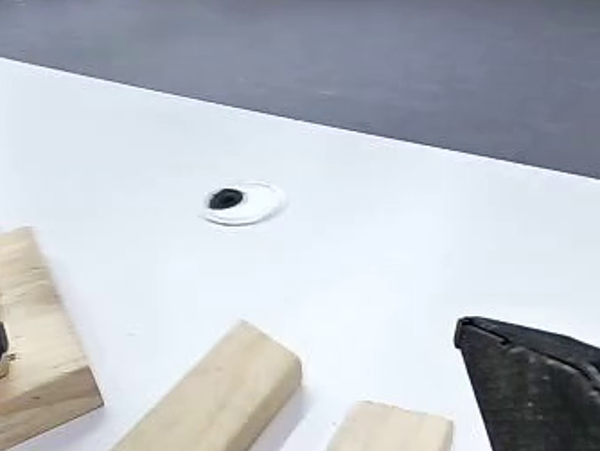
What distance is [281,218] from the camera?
375 millimetres

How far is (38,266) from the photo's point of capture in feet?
0.922

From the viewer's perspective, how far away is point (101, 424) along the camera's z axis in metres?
0.224

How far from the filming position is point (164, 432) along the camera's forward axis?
193 millimetres

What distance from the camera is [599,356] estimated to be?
0.236 ft

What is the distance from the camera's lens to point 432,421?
7.73 inches

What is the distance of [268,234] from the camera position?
358mm
